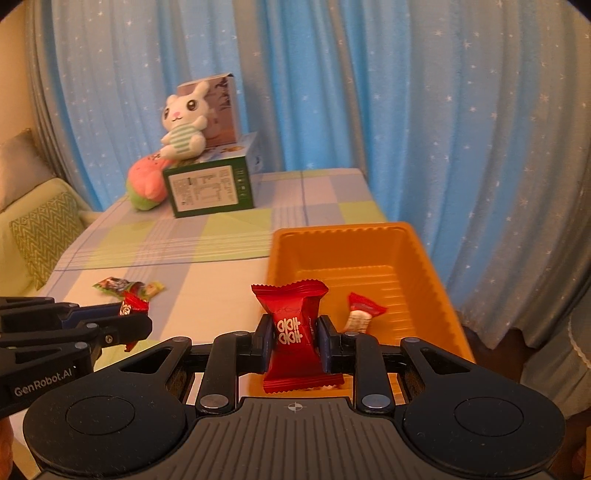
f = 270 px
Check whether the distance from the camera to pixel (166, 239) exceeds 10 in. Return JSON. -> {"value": true}
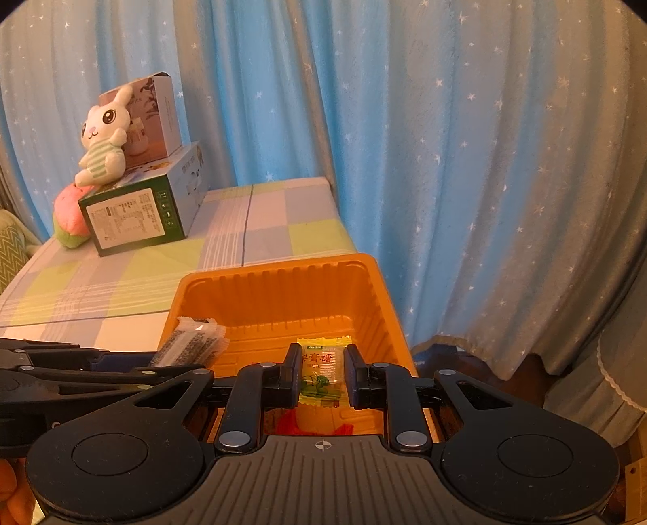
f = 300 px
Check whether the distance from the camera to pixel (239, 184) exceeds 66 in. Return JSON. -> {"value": false}
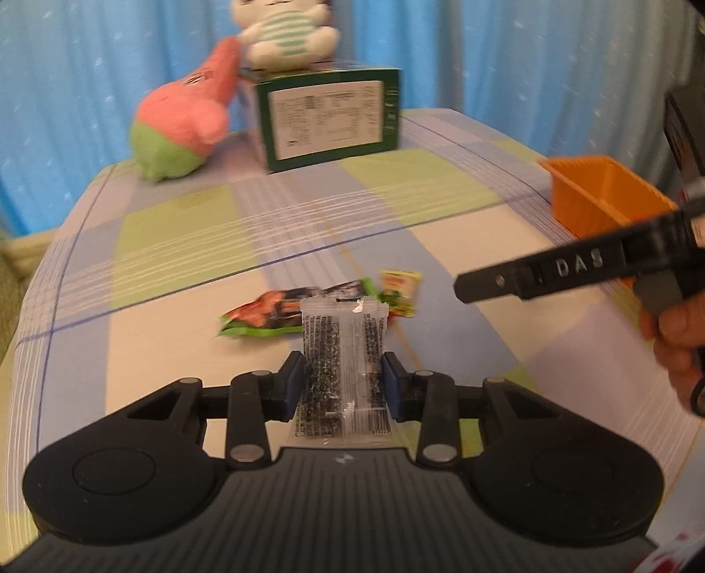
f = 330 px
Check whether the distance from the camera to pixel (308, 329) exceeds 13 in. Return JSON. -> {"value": false}
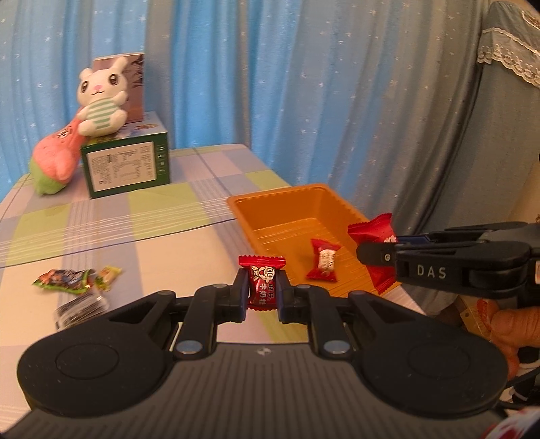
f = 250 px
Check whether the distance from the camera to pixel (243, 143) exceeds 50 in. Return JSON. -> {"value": false}
